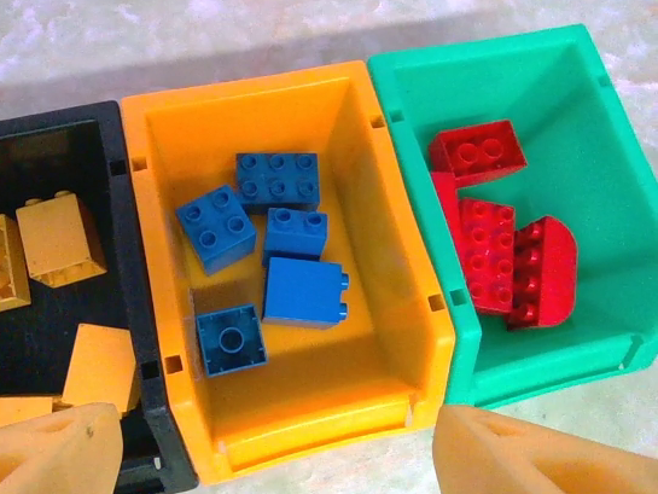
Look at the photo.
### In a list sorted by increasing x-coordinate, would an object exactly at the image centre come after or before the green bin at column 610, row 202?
before

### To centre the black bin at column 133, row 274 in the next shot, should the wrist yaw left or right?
left

